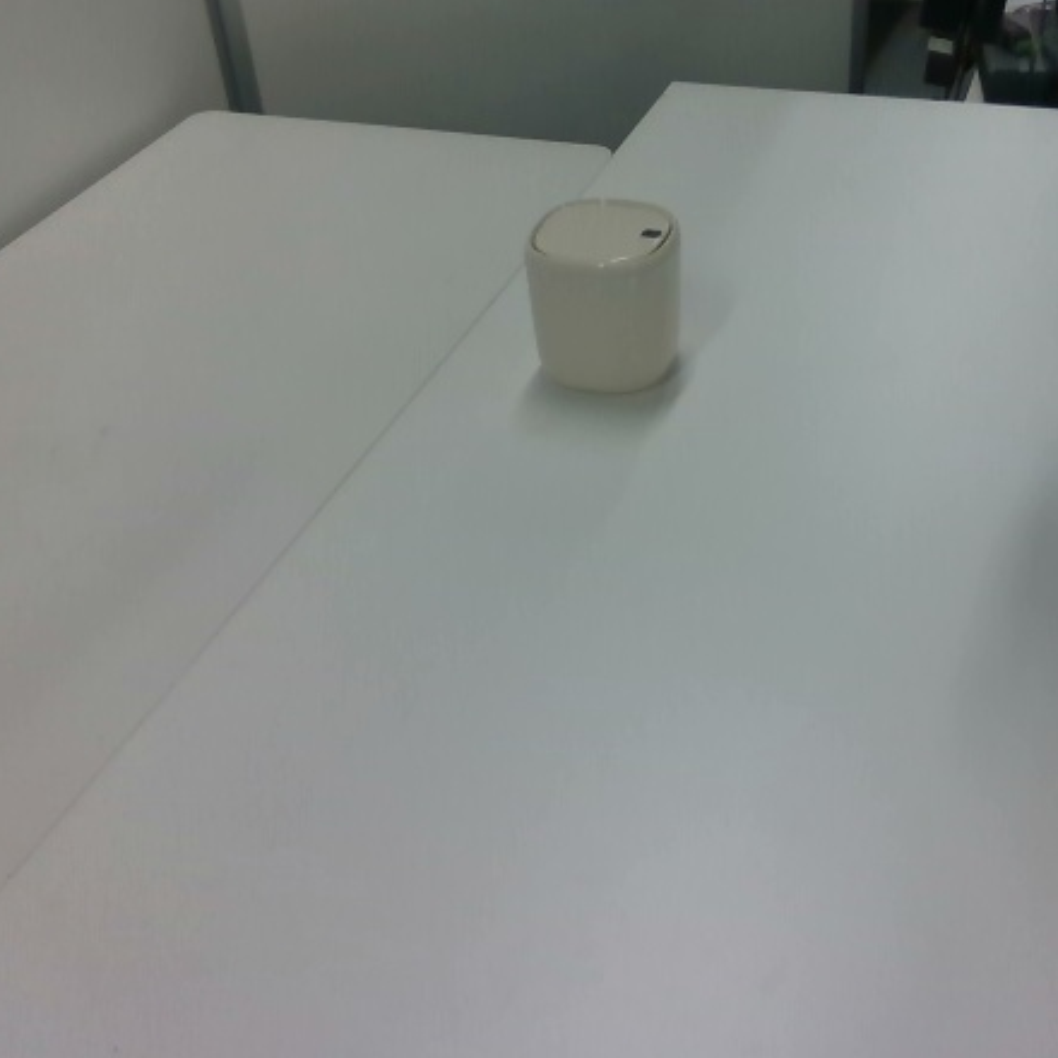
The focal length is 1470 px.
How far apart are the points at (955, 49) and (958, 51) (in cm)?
0.2
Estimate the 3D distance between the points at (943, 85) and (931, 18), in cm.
5.8
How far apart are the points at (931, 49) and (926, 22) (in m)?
0.029
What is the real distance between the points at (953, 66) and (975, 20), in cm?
9.4
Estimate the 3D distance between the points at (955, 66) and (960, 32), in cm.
2.7
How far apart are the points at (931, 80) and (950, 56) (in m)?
0.025
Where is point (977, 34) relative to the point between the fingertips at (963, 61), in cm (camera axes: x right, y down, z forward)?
1.8, -2.8, 2.9
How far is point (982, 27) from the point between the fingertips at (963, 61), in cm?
4.5
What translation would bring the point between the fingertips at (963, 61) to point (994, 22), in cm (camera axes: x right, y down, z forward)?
2.7, -3.3, 1.8
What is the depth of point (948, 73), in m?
1.006
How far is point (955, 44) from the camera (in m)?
0.995
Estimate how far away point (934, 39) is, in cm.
99.4
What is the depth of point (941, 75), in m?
1.005
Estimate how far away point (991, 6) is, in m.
1.063
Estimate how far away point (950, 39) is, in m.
0.987
